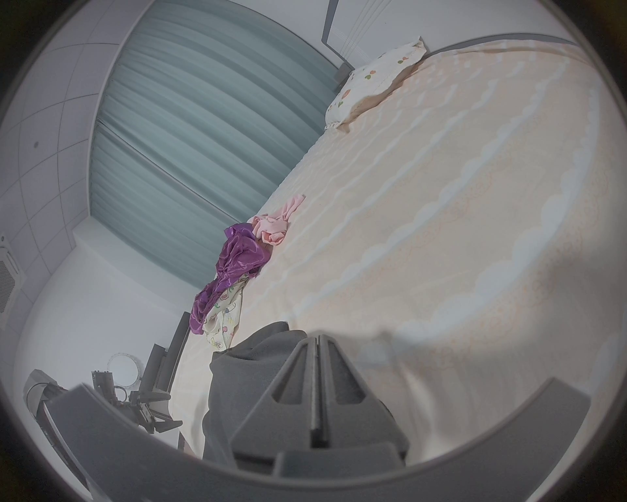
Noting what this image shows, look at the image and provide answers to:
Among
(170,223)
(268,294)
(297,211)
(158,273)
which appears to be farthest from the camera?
(158,273)

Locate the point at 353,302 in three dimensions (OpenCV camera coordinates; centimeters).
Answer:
(3.4, 4.2, 13.6)

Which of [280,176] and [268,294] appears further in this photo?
[280,176]

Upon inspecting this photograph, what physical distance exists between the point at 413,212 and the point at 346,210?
10.1cm

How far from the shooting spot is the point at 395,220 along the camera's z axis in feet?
0.481

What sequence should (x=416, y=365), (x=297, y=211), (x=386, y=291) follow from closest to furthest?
(x=416, y=365), (x=386, y=291), (x=297, y=211)

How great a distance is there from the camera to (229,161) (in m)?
1.359

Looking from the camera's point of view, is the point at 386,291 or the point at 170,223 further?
the point at 170,223

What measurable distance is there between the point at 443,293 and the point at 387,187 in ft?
0.457

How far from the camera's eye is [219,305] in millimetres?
381

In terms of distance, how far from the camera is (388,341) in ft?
0.314

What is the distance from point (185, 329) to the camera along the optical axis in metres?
2.009

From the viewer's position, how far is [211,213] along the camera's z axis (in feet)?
5.494

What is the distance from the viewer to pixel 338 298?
152 mm

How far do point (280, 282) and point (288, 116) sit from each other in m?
1.479

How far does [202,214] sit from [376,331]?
208.2 centimetres

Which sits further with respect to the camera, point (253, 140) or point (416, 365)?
point (253, 140)

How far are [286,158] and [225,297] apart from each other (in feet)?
4.473

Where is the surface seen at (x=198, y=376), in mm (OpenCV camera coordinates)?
(-356, 387, 385)

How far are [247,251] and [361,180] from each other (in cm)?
30.1

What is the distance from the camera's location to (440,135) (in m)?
0.144

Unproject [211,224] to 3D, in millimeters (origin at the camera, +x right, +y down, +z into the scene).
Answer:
(-1167, -315, 1757)

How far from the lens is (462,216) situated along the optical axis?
0.307 ft
